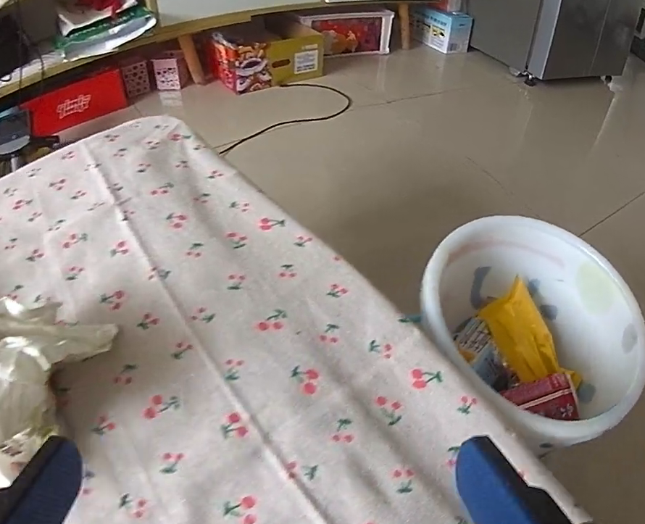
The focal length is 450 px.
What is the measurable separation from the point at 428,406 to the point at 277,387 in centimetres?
8.2

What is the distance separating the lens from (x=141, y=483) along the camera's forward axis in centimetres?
18.0

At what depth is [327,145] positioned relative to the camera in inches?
38.15

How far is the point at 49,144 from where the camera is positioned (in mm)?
874

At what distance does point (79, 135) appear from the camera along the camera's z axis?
3.220 ft

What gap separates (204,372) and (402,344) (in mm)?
113

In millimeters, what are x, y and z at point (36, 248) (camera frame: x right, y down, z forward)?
(-207, -15, 278)

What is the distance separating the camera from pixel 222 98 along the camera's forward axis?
1.104 metres

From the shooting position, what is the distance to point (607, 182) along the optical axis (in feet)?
3.336

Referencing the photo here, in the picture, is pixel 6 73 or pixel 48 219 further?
pixel 6 73

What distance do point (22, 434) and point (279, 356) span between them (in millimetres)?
143

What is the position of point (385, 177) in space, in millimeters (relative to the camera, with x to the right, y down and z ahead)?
(131, -173, 901)

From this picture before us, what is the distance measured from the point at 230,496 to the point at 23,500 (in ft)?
0.434

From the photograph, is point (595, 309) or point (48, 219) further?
point (595, 309)

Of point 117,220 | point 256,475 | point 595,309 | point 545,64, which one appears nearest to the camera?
point 256,475

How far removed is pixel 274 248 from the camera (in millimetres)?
297

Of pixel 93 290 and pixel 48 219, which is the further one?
pixel 48 219

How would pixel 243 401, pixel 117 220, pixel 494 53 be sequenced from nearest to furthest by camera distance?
1. pixel 243 401
2. pixel 117 220
3. pixel 494 53

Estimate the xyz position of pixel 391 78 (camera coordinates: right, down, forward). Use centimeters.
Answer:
(21.8, -55.5, 126.2)

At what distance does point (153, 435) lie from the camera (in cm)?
19.8

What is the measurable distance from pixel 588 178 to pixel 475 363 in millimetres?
929

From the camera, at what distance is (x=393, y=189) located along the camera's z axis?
87.5 centimetres

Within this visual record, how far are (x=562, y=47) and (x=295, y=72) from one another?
0.956 metres
